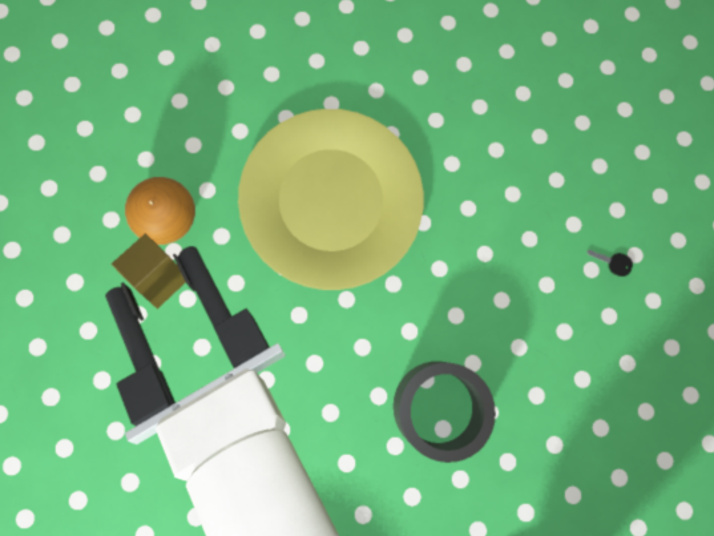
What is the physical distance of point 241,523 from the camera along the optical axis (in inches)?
11.89

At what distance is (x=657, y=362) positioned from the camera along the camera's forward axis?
0.705m

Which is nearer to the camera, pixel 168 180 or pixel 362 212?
pixel 168 180

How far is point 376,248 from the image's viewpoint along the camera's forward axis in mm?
685

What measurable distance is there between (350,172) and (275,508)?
1.498ft

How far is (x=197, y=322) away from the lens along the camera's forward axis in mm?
670

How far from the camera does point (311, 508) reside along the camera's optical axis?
31.5 centimetres

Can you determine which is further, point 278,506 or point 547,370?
point 547,370

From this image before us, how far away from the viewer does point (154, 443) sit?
65.3 centimetres

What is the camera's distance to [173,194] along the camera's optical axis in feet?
2.045

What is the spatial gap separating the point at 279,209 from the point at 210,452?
1.286ft

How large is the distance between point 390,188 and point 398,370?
0.205 meters

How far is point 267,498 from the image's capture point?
30.7 centimetres

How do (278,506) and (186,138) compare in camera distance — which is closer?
(278,506)

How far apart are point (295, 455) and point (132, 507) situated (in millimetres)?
396

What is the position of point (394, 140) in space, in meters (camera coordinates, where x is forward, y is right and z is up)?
(0.696, 0.042, 0.146)

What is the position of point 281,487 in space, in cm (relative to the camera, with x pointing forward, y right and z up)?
(31.2, -3.8, -11.1)

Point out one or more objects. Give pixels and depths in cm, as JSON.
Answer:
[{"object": "key", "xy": [616, 262], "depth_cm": 71.1}, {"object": "block", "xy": [149, 270], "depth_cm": 38.1}]
